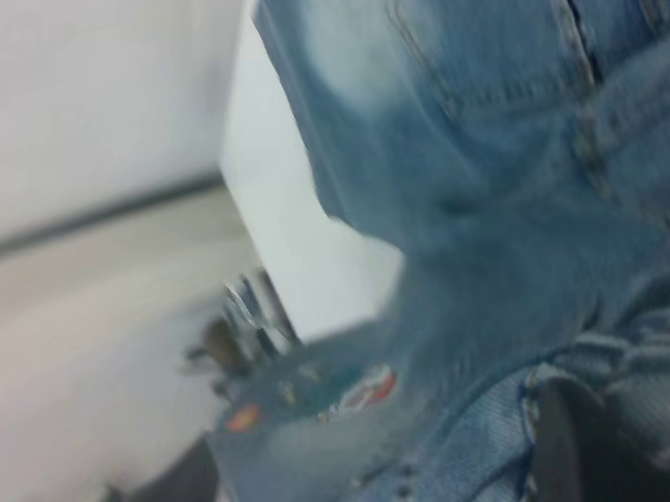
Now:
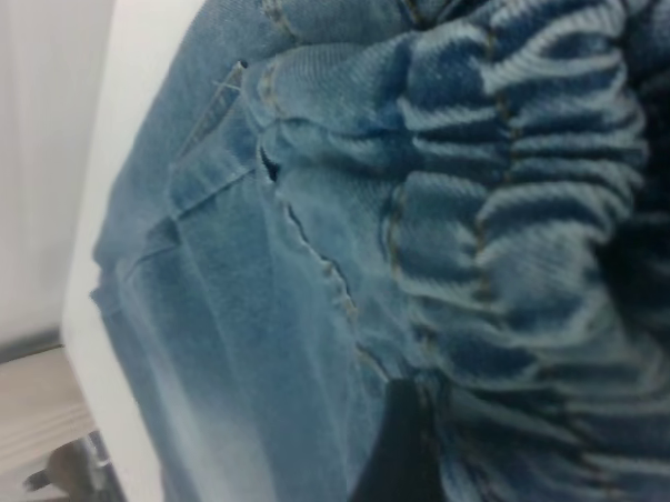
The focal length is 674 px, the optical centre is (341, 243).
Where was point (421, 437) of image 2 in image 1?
on the gripper
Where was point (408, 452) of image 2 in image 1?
on the gripper
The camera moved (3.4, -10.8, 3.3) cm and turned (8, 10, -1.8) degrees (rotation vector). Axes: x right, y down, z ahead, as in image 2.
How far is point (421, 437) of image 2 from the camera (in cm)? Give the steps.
Same point in image 1: it moves with the camera, so can't triangulate
Depth by eye: about 10.3 cm
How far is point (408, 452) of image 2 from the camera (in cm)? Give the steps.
Same point in image 1: it moves with the camera, so can't triangulate
Depth by eye: about 9.9 cm
